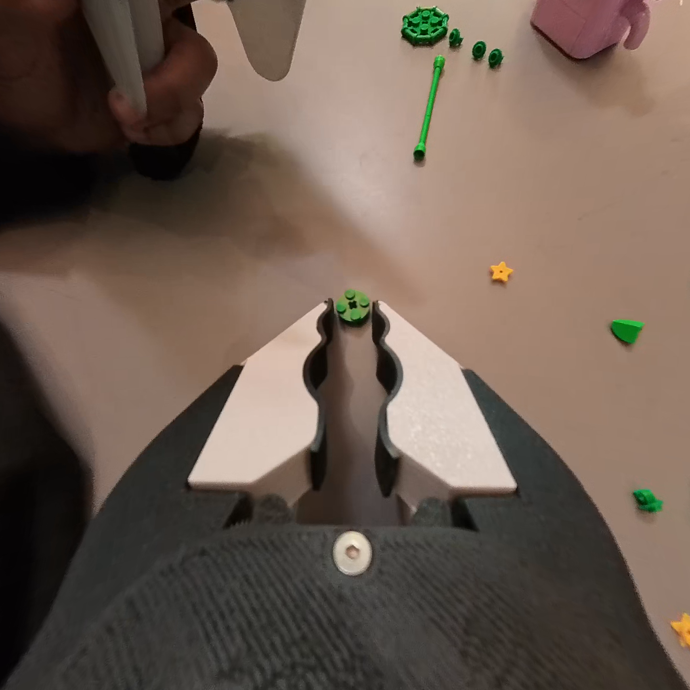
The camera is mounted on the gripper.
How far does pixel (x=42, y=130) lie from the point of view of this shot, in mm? 154 millimetres
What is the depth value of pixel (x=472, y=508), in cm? 6.1 centimetres
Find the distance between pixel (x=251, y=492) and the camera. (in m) 0.064 metres
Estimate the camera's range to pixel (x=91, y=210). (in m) 0.190 metres
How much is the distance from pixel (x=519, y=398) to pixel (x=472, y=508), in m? 0.094 metres
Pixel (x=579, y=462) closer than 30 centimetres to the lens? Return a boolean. True
